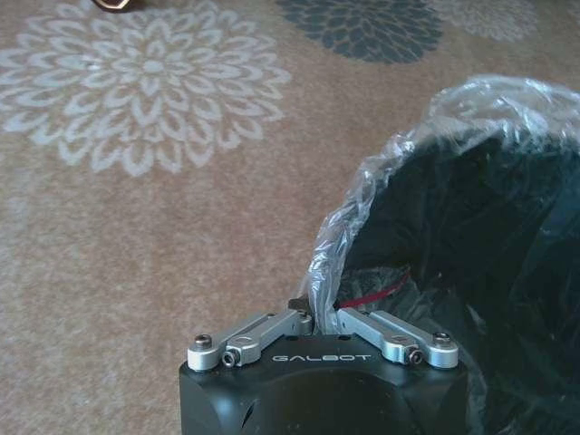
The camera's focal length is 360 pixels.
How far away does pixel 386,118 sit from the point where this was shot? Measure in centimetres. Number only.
61.1
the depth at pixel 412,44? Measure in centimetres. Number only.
73.7
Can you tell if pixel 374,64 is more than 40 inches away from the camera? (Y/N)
N.
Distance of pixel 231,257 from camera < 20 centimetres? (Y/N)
N.
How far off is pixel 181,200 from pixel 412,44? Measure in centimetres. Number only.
58.8
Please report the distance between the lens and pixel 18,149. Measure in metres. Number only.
0.462
